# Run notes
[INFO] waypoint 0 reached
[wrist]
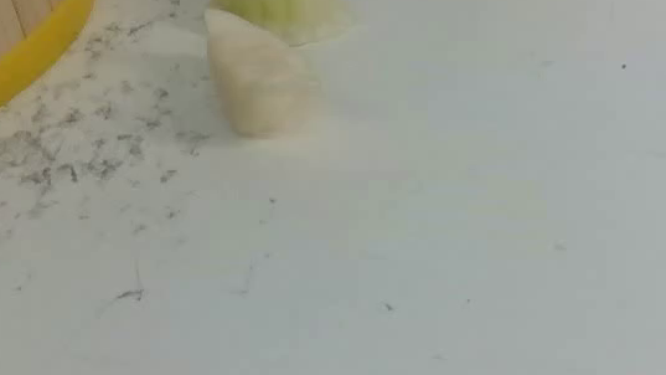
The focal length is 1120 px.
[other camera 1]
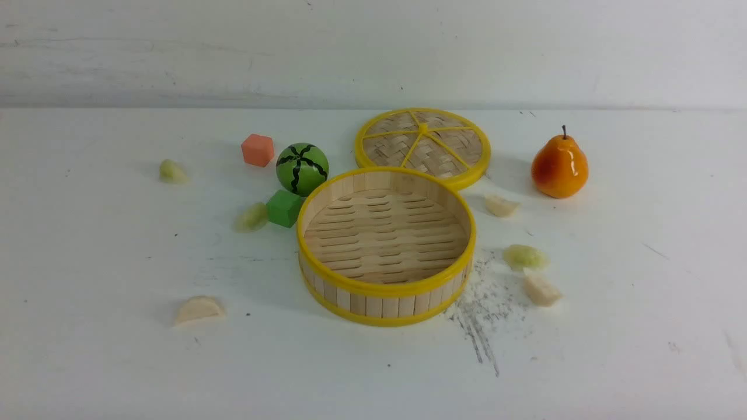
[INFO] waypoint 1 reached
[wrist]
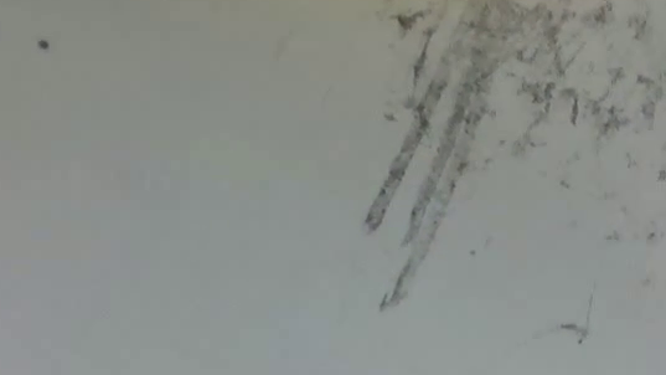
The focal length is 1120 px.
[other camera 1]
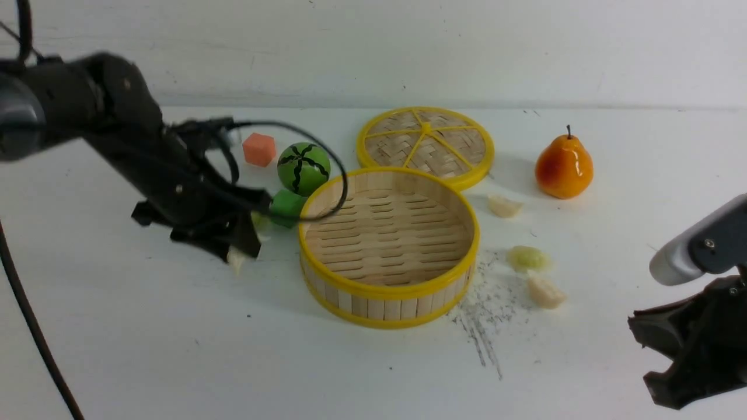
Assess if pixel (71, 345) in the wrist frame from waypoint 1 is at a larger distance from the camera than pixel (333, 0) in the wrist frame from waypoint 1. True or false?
False
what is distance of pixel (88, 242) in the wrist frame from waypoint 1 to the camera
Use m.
0.302 meters
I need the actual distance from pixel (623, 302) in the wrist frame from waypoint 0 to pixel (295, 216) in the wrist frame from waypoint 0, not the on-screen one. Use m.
0.104 meters
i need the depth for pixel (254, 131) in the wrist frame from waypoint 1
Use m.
0.316 meters
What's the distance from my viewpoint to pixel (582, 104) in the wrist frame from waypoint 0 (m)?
0.374 meters
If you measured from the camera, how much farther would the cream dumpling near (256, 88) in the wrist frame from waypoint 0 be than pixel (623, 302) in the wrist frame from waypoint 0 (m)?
0.065 meters
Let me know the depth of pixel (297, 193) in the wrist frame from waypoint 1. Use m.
0.307 meters
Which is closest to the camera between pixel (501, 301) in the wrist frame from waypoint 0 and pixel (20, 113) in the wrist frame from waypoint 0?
Pixel (501, 301) in the wrist frame from waypoint 0
